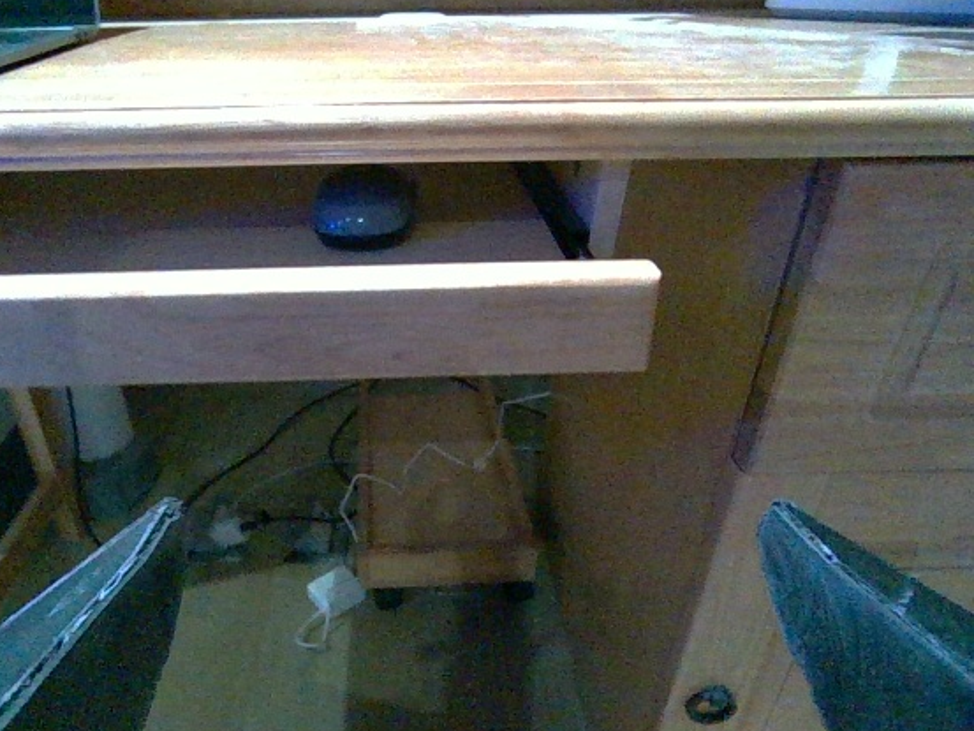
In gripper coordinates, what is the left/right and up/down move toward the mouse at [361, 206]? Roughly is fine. Shift 3 cm to the left and 3 cm down.
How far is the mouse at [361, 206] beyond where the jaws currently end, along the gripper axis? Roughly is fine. 25 cm.
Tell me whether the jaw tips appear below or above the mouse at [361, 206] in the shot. The jaw tips appear below the mouse at [361, 206] in the shot.
